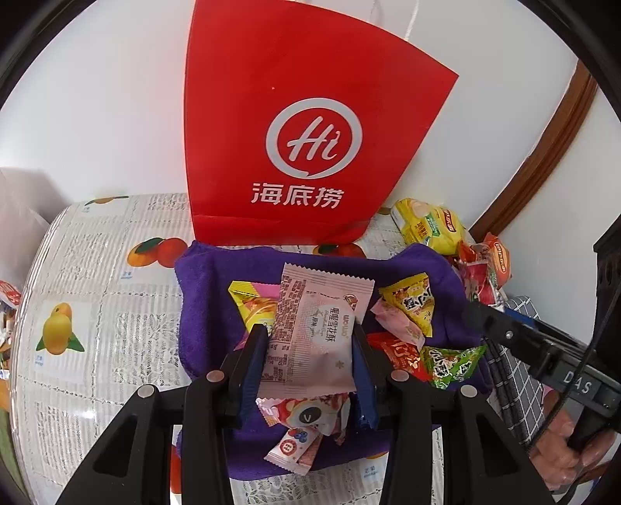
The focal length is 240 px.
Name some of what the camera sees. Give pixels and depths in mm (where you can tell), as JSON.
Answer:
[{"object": "fruit-print tablecloth", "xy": [97, 311]}, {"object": "pink snack packet", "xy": [314, 330], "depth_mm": 110}, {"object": "purple cloth", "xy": [210, 295], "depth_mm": 208}]

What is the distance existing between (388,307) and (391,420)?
202mm

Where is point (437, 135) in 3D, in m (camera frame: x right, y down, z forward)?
(0.223, -0.226, 0.312)

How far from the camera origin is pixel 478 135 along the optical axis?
1.016 ft

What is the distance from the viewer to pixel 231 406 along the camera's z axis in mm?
67

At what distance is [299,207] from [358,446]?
24.1 cm

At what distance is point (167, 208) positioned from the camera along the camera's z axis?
11.68 inches

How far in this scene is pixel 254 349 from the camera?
94mm

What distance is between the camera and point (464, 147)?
33.4cm

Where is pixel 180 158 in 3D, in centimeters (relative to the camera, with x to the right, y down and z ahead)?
(-17.7, -15.6, 27.5)

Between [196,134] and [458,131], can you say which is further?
[458,131]

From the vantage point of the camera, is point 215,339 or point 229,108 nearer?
point 229,108

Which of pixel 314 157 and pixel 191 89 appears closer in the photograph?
pixel 191 89

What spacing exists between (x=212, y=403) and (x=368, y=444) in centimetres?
16.8

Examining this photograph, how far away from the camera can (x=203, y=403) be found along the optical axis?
61 mm

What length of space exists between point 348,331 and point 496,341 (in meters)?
0.100

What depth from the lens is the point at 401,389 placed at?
6.8cm

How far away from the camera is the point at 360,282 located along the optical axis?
13.0 centimetres
